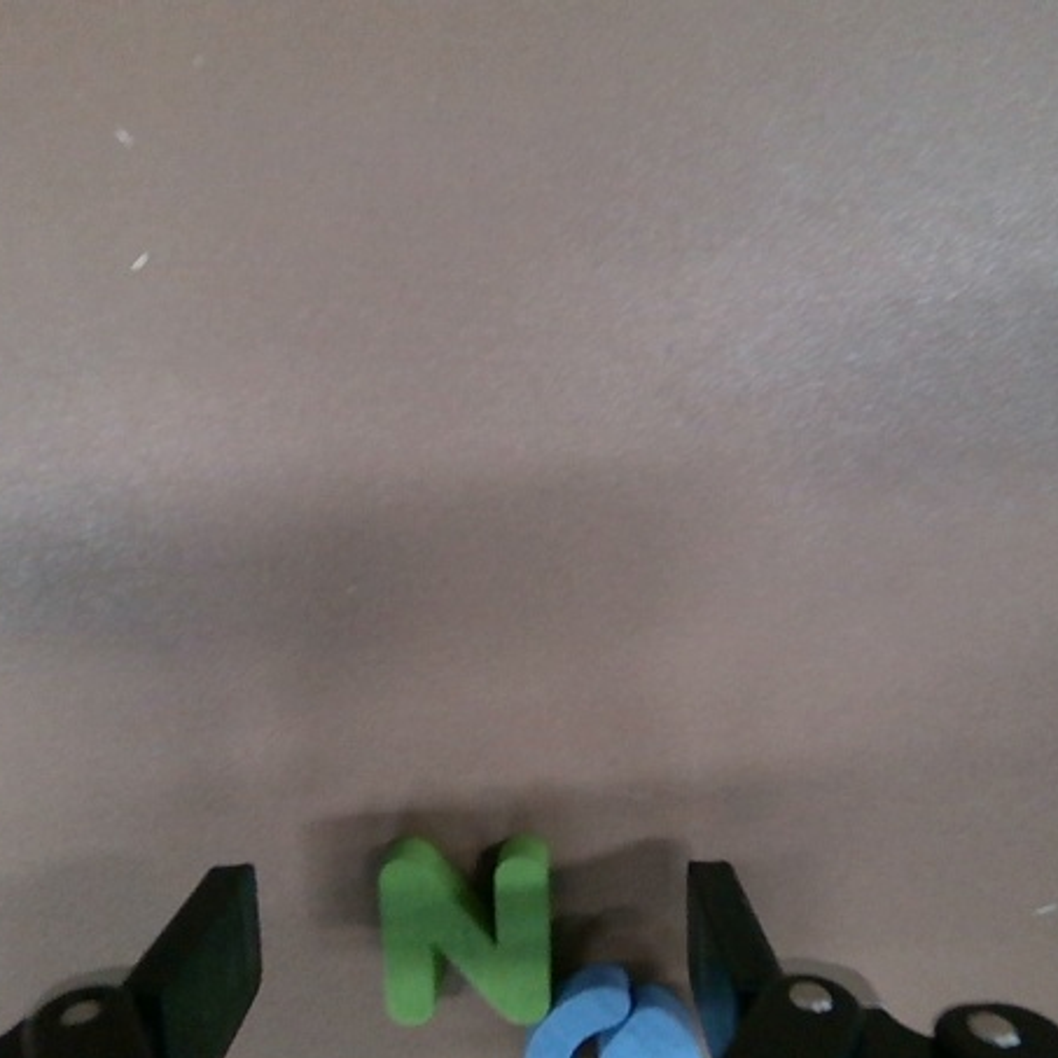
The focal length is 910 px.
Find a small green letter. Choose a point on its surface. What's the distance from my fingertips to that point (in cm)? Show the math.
Where the fingertips would meet: at (471, 893), depth ≈ 16.4 cm
Small green letter: at (435, 923), depth ≈ 15.7 cm
Forward = object depth - fingertip depth = 15.7 - 16.4 = -0.7 cm
Right of the fingertips ≈ -0.6 cm
Down from the fingertips ≈ 0.3 cm
Total distance = √(forward² + right² + down²) = √((-0.7)² + (-0.6)² + 0.3²) = 1.0 cm
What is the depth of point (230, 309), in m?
0.153
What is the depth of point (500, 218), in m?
0.149
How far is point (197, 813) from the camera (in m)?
0.165
